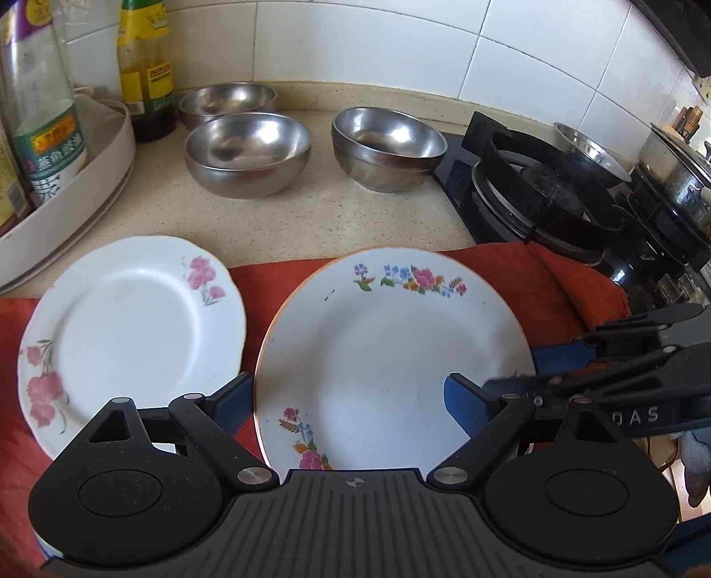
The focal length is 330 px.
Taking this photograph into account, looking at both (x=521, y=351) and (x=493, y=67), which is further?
(x=493, y=67)

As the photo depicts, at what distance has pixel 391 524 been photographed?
0.156 ft

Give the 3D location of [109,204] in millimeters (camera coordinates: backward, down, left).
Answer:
(-251, -93, 236)

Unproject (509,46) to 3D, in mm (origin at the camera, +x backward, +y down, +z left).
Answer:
(-381, -411, -254)

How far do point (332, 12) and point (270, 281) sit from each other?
1.232 ft

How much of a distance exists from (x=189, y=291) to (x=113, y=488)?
17.2cm

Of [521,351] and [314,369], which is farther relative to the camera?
[521,351]

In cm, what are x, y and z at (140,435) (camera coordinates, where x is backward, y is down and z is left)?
(-6.7, 3.4, 5.4)

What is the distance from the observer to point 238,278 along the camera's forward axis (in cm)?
22.3

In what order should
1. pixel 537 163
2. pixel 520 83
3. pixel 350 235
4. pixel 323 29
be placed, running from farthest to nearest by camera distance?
pixel 520 83, pixel 537 163, pixel 323 29, pixel 350 235

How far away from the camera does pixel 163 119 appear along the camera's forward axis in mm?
321

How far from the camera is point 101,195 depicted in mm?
229

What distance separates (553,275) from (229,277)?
0.273m

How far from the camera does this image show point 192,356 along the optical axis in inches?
7.07

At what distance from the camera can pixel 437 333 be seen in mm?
170

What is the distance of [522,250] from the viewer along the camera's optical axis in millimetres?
283

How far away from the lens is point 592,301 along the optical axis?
0.237 m

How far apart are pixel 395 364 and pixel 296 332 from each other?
53 mm

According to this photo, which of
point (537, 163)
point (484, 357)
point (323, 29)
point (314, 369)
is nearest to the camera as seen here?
point (314, 369)

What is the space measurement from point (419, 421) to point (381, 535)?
0.412 feet

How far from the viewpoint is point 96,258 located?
0.652 ft

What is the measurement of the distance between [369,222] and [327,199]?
0.047 metres

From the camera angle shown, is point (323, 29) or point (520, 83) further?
point (520, 83)
